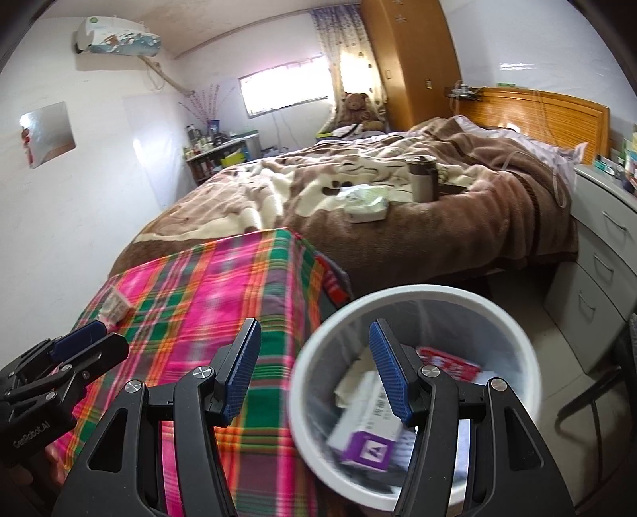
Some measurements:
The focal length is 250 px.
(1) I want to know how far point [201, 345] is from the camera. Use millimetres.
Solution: 273 mm
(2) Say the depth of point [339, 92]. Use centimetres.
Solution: 198.8 cm
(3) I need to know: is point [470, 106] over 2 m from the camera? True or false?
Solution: false
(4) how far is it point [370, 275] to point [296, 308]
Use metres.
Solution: 0.272 m
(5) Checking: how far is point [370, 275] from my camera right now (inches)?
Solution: 21.5 in
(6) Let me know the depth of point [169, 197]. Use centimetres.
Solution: 185.1 cm
